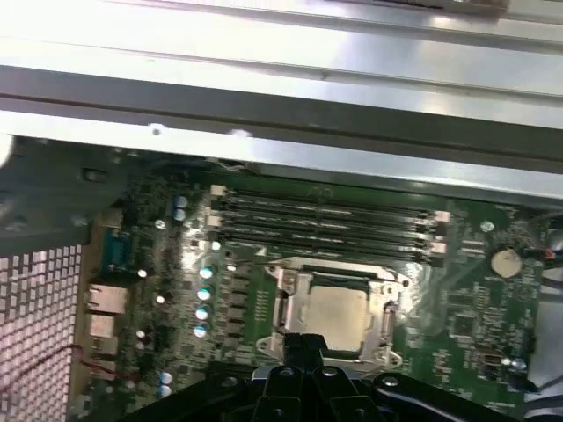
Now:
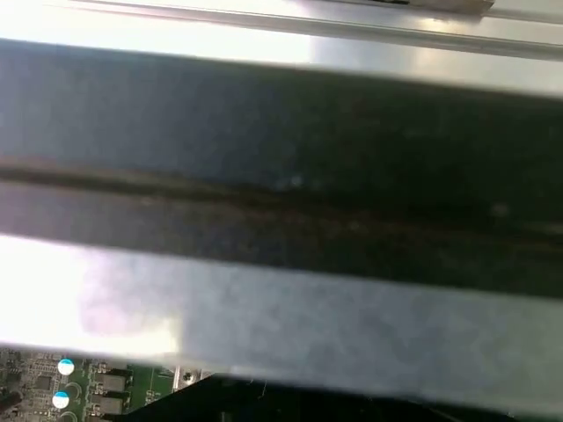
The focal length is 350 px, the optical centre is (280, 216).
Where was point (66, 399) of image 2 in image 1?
[207, 294]
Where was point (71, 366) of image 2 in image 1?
[210, 272]
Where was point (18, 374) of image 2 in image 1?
[170, 279]
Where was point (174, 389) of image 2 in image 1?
[278, 288]
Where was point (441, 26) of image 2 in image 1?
[466, 27]
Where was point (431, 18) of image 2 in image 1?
[459, 20]
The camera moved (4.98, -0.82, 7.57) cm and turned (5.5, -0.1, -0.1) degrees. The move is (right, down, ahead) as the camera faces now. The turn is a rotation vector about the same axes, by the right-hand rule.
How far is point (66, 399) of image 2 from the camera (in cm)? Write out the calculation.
In image 1: (207, 294)
Lens distortion: small
Corrected for the turn = (207, 294) rotated by (-5.5, 0.1, 0.1) degrees = (206, 330)
Disparity in x = 206 - 66 = 140 px
Pixels from centre = 206 - 280 = -74 px
Depth = (focal length · move right - pixels from centre · move ahead) / disparity = (350 · 4.98 - (-74) · 7.57) / 140 = (1743 - (-560.18)) / 140 = 2303.18 / 140 = 16.5 cm
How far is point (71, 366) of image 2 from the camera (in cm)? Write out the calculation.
In image 1: (210, 272)
Lens distortion: small
Corrected for the turn = (210, 272) rotated by (-5.5, 0.1, 0.1) degrees = (209, 307)
Disparity in x = 209 - 71 = 138 px
Pixels from centre = 209 - 280 = -71 px
Depth = (focal length · move right - pixels from centre · move ahead) / disparity = (350 · 4.98 - (-71) · 7.57) / 138 = (1743 - (-537.47)) / 138 = 2280.47 / 138 = 16.5 cm
